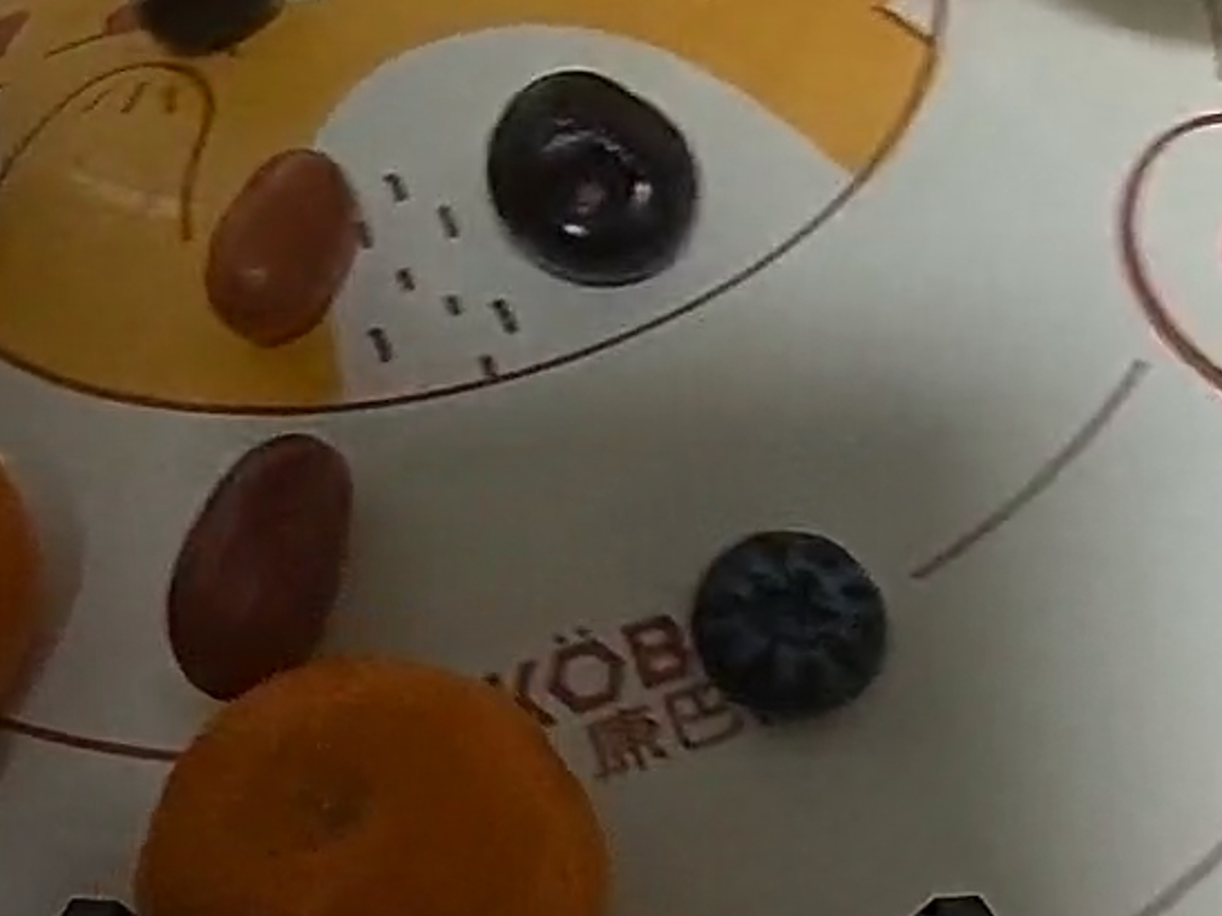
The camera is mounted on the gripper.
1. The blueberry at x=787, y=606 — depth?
It's roughly 0.148 m from the lens.
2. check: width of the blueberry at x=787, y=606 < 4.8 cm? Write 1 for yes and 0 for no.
1
